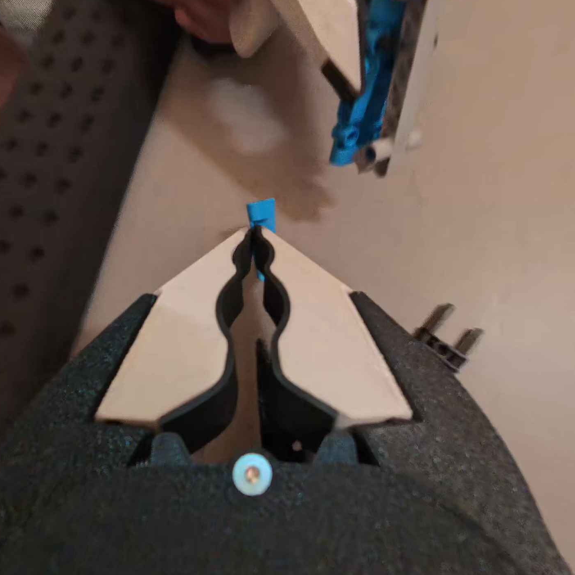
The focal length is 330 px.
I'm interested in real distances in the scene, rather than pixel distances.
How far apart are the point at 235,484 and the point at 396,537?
0.91 inches

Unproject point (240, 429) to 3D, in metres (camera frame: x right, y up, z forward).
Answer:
(-0.025, -0.069, 0.167)

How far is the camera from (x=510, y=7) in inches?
7.72

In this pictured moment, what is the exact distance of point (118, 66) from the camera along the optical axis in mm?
189

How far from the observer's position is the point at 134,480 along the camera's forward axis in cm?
5.1

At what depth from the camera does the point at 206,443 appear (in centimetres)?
7.6

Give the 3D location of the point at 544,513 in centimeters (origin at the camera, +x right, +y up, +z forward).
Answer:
(10.4, -9.2, 15.5)

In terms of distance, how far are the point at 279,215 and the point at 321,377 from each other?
0.127 m

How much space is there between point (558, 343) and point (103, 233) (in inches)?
9.39

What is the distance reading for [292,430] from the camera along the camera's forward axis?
0.077m

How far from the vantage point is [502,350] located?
16.6cm

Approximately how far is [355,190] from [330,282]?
0.102 m

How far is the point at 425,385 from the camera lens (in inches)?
2.93

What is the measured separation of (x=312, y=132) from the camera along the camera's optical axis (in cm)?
19.3

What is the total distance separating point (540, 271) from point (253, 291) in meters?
0.140

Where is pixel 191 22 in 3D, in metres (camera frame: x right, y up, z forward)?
(-0.056, 0.155, 0.176)

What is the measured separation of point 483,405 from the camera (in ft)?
0.535
